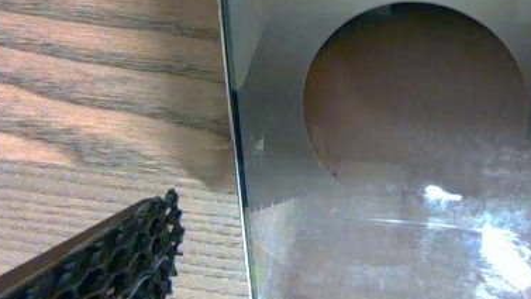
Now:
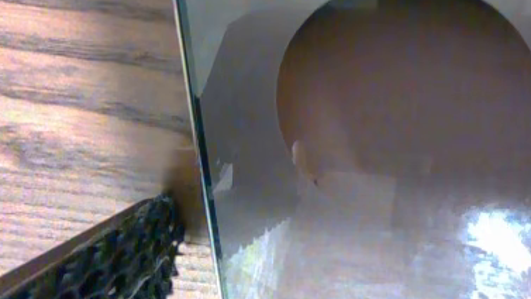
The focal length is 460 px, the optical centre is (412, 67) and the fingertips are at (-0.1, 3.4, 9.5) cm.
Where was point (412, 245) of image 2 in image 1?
[418, 230]
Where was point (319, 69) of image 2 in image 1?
[338, 79]
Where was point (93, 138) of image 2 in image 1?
[142, 140]
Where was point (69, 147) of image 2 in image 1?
[120, 147]
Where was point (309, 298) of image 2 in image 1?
[327, 279]
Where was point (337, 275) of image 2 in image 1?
[352, 259]
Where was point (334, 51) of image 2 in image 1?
[351, 63]
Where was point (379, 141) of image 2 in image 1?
[389, 140]
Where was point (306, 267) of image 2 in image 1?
[324, 251]
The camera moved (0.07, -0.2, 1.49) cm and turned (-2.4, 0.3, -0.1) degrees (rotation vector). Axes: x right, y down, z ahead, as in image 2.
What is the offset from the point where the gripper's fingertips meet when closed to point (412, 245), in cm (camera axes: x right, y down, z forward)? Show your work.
In image 1: (418, 230)
Lens distortion: small
Corrected for the turn = (418, 230) rotated by (2.4, -0.3, 0.1) degrees = (415, 209)
Shift in y = 209 - 245 = -36 px
Pixels from centre = 209 - 67 = 142 px
Depth = (focal length * move down - pixels from centre * move ahead) / shift = (460 * (-0.2) - 142 * 1.49) / (-36) = (-92 - 211.58) / (-36) = -303.58 / (-36) = 8.4 cm
Right of the camera = (x - centre x) * depth / focal length = (412 - 412) * 8.4 / 460 = 0.0 cm
Down from the camera = (y - centre y) * depth / focal length = (245 - 67) * 8.4 / 460 = 3.3 cm
From the fingertips = (right, down, depth) - fingertips = (0.0, 3.3, 8.4) - (-0.1, 3.4, 9.5) = (0.1, -0.1, -1.1) cm
Between the fingers? yes
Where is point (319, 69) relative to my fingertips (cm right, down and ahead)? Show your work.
In image 1: (338, 79)
Lens distortion: small
Corrected for the turn = (338, 79) rotated by (2.4, -0.3, 0.1) degrees = (336, 60)
Shift in x = 336 - 319 = 17 px
Pixels from centre = 336 - 412 = -76 px
Depth = (focal length * move right - pixels from centre * move ahead) / shift = (460 * 0.07 - (-76) * 1.49) / 17 = (32.2 - (-113.24)) / 17 = 145.44 / 17 = 8.6 cm
Right of the camera = (x - centre x) * depth / focal length = (319 - 412) * 8.6 / 460 = -1.7 cm
Down from the camera = (y - centre y) * depth / focal length = (69 - 67) * 8.6 / 460 = 0.0 cm
From the fingertips = (right, down, depth) - fingertips = (-1.7, 0.0, 8.6) - (-0.1, 3.4, 9.5) = (-1.6, -3.4, -0.9) cm
Between the fingers? no
